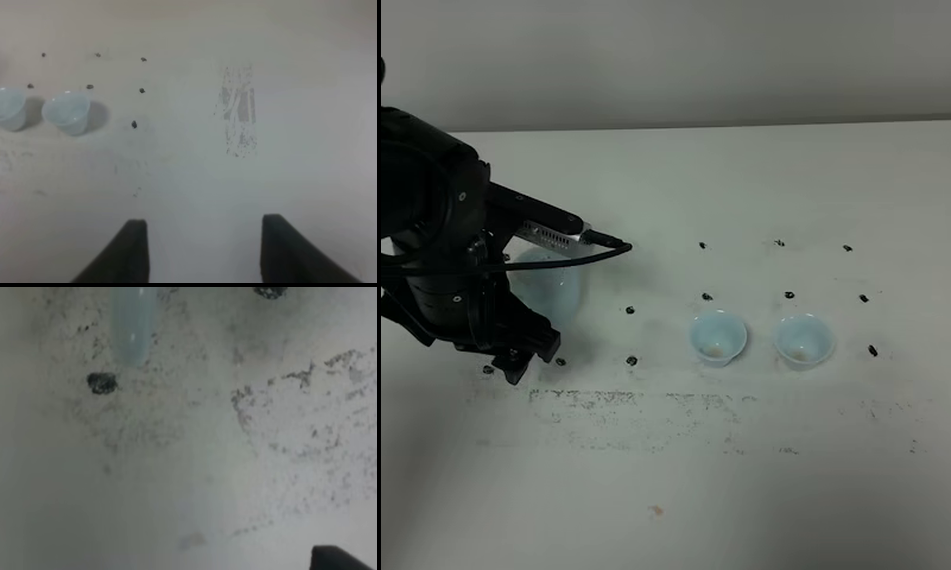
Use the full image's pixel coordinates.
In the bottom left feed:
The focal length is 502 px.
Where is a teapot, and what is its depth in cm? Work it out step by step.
Position in the image: (134, 304)
Opposite edges: (111, 296), (156, 301)
Size in pixels = sqrt((156 - 111)**2 + (301 - 296)**2) = 45 px
Actual size ~ 1.7 cm
Distance from the camera = focal length * actual size / size in pixels = 502 * 1.7 / 45 = 19.0 cm
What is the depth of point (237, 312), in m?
0.185
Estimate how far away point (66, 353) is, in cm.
19.6
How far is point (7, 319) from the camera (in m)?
0.194
